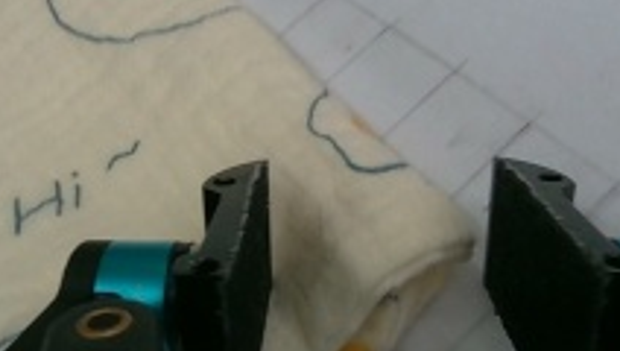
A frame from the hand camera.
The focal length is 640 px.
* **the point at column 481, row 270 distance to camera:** 3.9 in
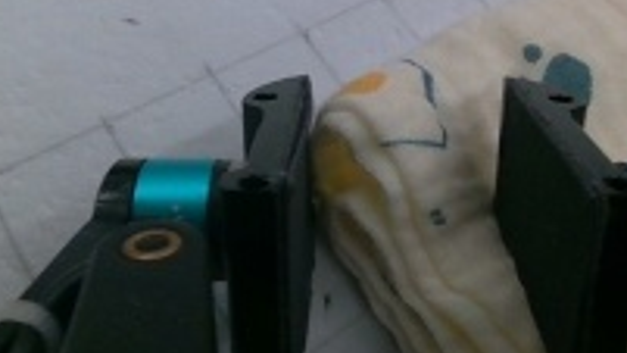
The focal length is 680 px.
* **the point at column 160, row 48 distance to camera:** 4.7 in
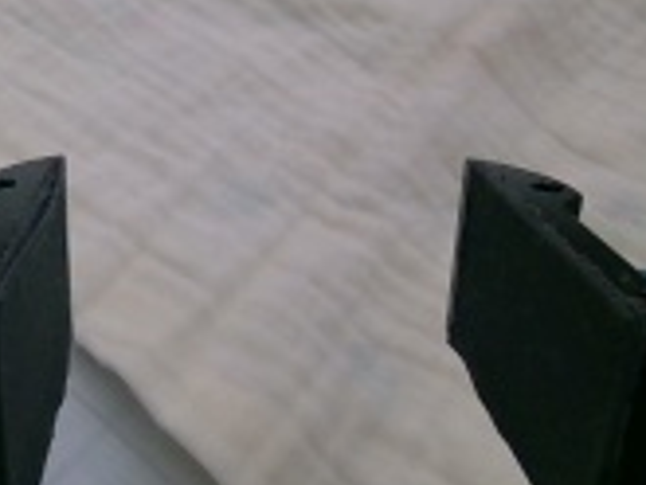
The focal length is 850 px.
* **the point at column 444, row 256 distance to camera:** 7.9 in
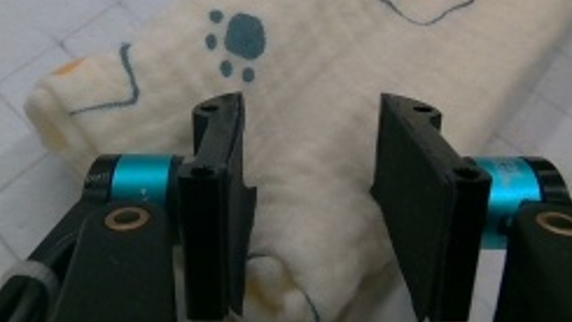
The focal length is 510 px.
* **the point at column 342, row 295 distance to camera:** 3.5 in
